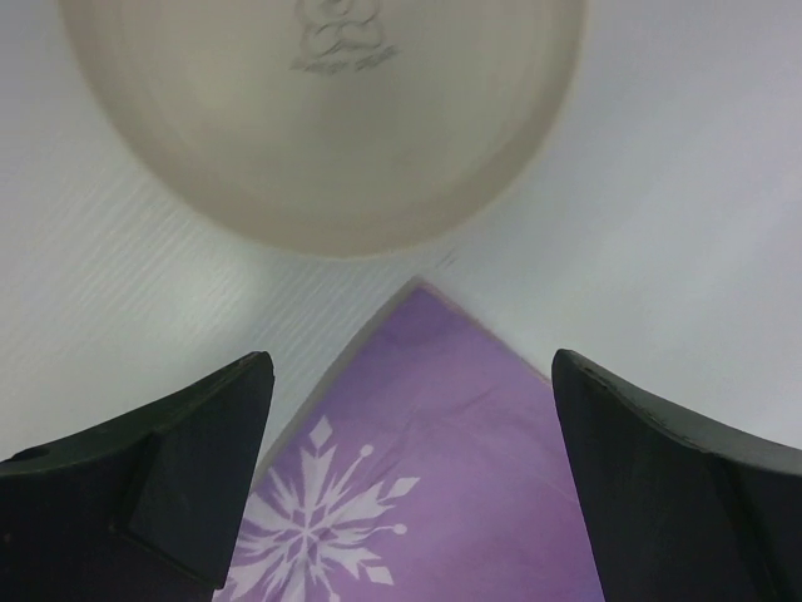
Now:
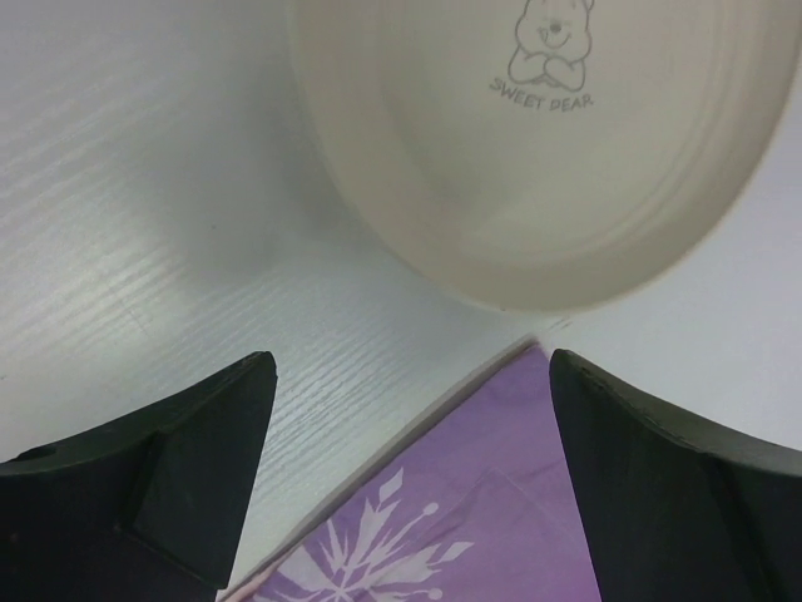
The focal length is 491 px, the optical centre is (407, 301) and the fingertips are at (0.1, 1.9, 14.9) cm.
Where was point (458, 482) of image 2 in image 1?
[386, 423]
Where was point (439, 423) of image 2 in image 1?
[346, 371]
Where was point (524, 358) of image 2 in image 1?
[412, 299]
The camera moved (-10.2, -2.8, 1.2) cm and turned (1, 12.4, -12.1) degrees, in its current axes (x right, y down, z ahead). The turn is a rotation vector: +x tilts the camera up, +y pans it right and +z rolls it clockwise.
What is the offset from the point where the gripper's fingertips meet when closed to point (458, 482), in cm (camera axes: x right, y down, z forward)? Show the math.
Match in image 1: (386, 423)
Lens distortion: small
Corrected for the turn = (386, 423) rotated by (-1, -12.4, 12.1) degrees = (250, 418)
Disparity in x = 250 − 458 = -208 px
Pixels from centre = 250 − 407 = -157 px
Depth = (focal length × move right − pixels from centre × move ahead) ÷ disparity = (491 × (-10.2) − (-157) × 1.2) ÷ (-208) = (-5008.2 − (-188.4)) ÷ (-208) = -4819.8 ÷ (-208) = 23.2 cm
Right of the camera = (x − centre x) × depth ÷ focal length = (458 − 407) × 23.2 ÷ 491 = 2.4 cm
Down from the camera = (y − centre y) × depth ÷ focal length = (482 − 301) × 23.2 ÷ 491 = 8.6 cm
Offset = (right, down, depth) − fingertips = (2.4, 8.6, 23.2) − (0.1, 1.9, 14.9) = (2.3, 6.7, 8.3) cm
If I closed now, would that point be between the fingertips? no
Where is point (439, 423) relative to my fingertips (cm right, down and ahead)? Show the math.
Match in image 1: (346, 371)
Lens distortion: small
Corrected for the turn = (346, 371) rotated by (-1, -12.4, 12.1) degrees = (218, 357)
Disparity in x = 218 − 439 = -221 px
Pixels from centre = 218 − 407 = -189 px
Depth = (focal length × move right − pixels from centre × move ahead) ÷ disparity = (491 × (-10.2) − (-189) × 1.2) ÷ (-221) = (-5008.2 − (-226.8)) ÷ (-221) = -4781.4 ÷ (-221) = 21.6 cm
Right of the camera = (x − centre x) × depth ÷ focal length = (439 − 407) × 21.6 ÷ 491 = 1.4 cm
Down from the camera = (y − centre y) × depth ÷ focal length = (423 − 301) × 21.6 ÷ 491 = 5.4 cm
Offset = (right, down, depth) − fingertips = (1.4, 5.4, 21.6) − (0.1, 1.9, 14.9) = (1.3, 3.5, 6.7) cm
If I closed now, would that point be between the fingertips? no
